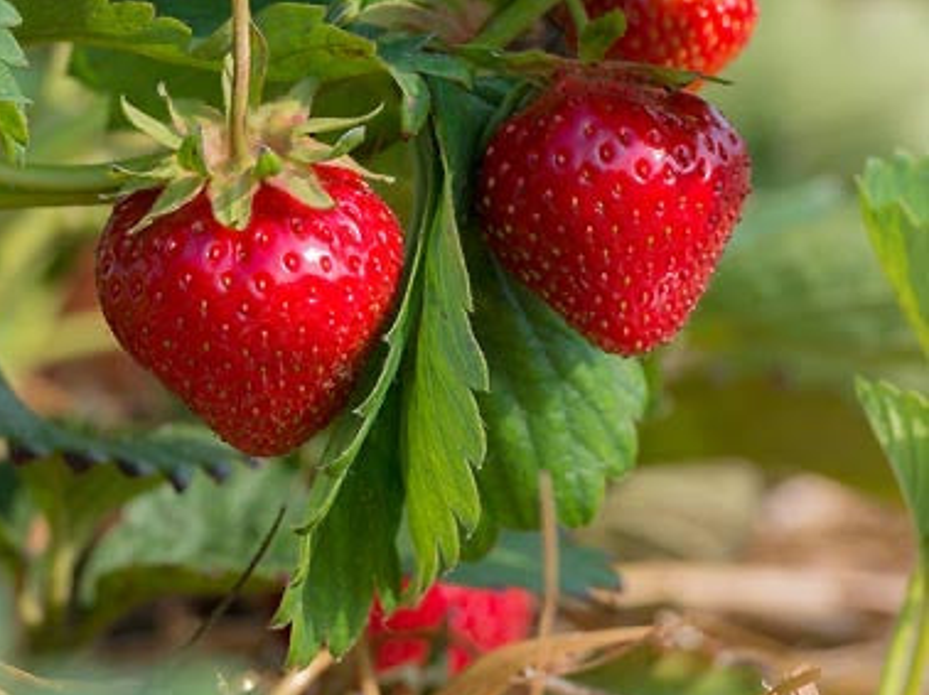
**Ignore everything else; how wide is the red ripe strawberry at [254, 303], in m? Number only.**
0.034

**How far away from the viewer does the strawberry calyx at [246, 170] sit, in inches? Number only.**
14.2

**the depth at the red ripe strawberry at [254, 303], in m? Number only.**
0.360

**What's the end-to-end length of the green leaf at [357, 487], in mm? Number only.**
64

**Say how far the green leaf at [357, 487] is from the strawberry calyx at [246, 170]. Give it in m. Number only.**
0.044

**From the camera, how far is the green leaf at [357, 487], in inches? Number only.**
14.8

